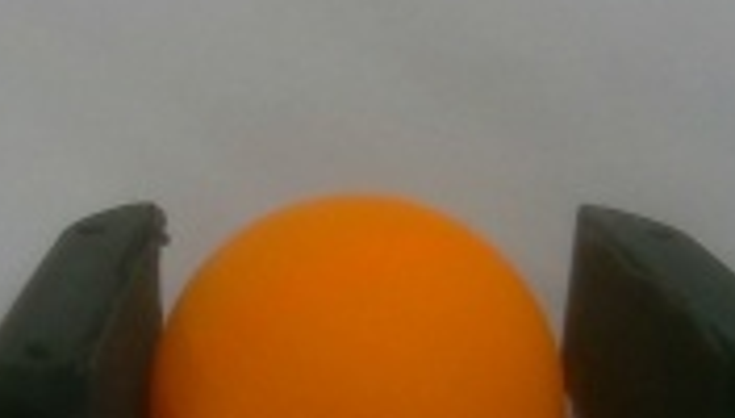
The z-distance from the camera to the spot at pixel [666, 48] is 149 mm.
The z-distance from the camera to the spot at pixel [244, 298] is 80 mm.
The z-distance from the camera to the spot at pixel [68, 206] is 123 mm.
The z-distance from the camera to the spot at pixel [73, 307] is 72 mm.
